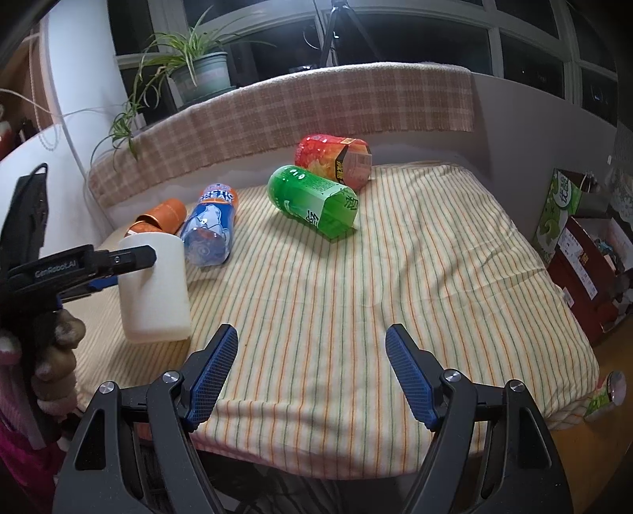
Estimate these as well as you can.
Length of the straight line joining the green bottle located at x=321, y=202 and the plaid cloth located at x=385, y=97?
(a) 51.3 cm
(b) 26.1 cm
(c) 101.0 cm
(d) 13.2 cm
(b)
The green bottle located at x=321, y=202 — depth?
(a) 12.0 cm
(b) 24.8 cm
(b)
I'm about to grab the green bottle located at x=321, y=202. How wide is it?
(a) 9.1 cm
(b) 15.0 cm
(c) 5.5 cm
(c)
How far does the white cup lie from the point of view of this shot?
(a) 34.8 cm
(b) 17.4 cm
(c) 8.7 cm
(b)
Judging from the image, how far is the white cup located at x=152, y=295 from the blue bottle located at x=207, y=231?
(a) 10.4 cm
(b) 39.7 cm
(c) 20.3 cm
(a)
